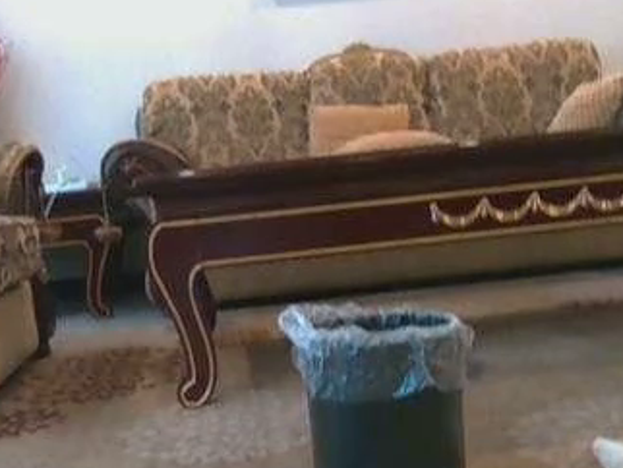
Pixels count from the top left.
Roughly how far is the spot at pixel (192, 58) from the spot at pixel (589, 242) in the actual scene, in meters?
approximately 1.96 m
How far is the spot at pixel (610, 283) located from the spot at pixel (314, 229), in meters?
approximately 1.53 m
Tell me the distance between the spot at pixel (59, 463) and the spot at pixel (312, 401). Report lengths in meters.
approximately 0.60 m
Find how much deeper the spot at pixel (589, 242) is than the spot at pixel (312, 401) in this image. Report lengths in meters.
approximately 1.91 m
